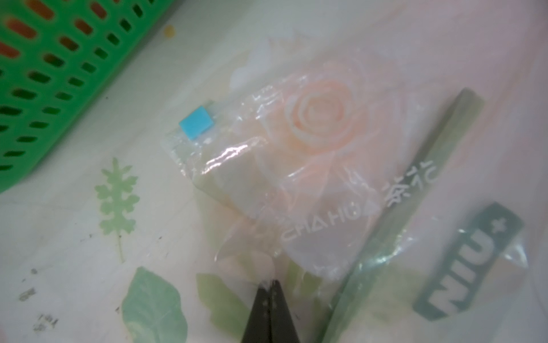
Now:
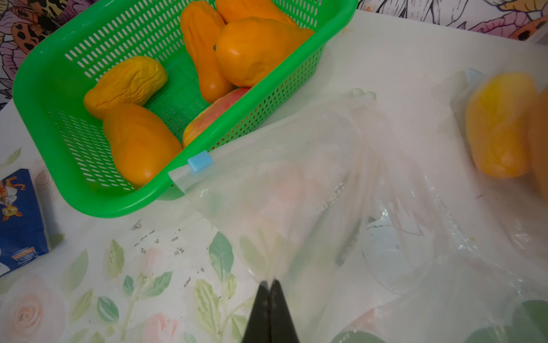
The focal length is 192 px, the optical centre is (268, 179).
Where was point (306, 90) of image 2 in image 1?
out of view
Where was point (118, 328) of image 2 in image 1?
out of view
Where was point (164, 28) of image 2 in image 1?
out of view
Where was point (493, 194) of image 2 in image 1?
out of view
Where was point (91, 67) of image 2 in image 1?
out of view
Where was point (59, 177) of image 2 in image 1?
out of view
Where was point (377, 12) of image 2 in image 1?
out of view
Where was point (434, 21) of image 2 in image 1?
out of view
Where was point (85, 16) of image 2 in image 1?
out of view
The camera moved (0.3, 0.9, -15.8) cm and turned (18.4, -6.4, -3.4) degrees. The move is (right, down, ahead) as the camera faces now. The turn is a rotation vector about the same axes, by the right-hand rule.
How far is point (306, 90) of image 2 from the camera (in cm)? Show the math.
Match in image 1: out of view, so can't triangulate
Depth by eye ≈ 29.2 cm
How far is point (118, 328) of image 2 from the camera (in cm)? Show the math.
Match in image 1: out of view, so can't triangulate
Depth by eye ≈ 21.3 cm
